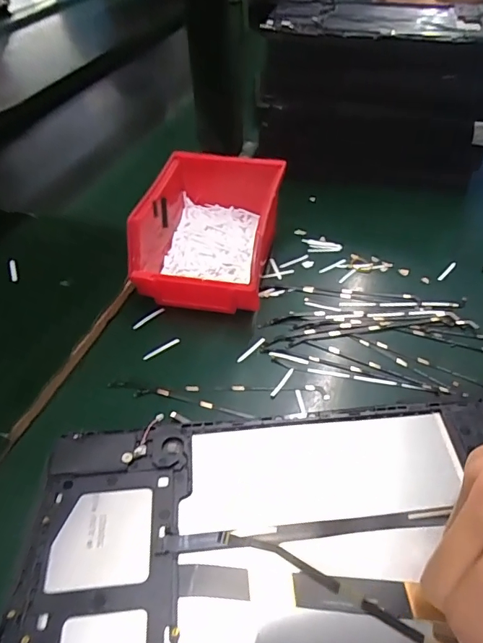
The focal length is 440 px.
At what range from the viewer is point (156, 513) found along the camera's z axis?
7.58 inches

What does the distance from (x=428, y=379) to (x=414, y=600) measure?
0.19 meters

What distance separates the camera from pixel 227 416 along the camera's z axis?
0.31 meters

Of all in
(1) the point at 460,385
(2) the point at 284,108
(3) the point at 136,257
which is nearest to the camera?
(1) the point at 460,385

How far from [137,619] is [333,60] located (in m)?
0.51

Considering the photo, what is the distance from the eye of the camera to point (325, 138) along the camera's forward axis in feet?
1.74

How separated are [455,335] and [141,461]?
275 millimetres

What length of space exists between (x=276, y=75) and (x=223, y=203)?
151 millimetres

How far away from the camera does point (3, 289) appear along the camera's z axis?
17.29 inches

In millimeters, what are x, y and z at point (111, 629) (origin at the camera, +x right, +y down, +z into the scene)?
(-50, 118, 159)

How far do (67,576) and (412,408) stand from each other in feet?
0.59

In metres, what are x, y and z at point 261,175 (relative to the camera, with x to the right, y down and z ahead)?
(0.020, -0.131, 0.429)

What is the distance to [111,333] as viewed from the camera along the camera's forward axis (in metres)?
0.37

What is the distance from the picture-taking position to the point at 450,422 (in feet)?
0.72

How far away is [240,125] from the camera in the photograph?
1.957ft

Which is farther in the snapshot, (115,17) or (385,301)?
(115,17)

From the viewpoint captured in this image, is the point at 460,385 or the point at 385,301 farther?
the point at 385,301

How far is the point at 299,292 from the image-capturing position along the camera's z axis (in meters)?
0.40

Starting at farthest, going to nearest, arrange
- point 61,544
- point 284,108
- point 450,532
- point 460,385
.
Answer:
point 284,108 → point 460,385 → point 61,544 → point 450,532

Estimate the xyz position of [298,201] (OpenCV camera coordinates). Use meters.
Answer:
(0.065, -0.130, 0.515)

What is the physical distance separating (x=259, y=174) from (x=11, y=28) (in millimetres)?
1181

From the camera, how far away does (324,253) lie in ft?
1.47

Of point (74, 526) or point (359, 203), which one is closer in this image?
point (74, 526)
